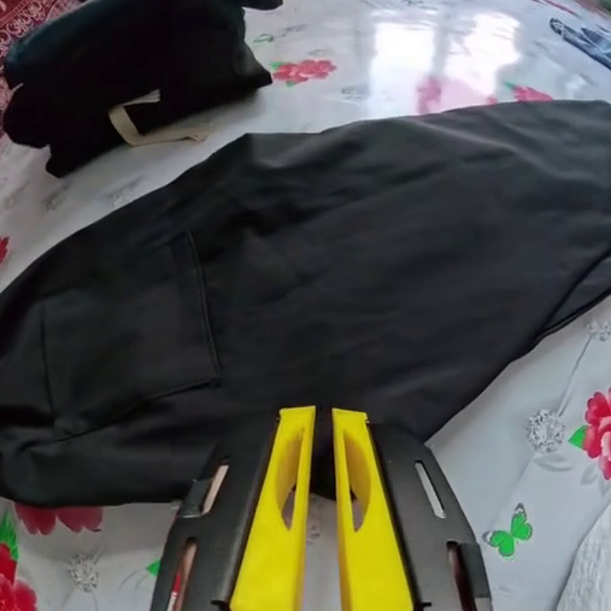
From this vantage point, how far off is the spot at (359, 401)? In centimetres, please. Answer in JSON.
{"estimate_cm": 19.9}
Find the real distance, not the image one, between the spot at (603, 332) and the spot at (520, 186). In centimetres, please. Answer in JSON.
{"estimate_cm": 14.6}
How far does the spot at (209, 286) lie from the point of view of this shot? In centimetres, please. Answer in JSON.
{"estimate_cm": 24.4}
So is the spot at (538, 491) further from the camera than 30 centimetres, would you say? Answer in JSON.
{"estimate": false}
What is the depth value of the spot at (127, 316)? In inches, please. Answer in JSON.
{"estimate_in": 9.3}
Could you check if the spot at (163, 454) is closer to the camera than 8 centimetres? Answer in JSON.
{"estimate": false}
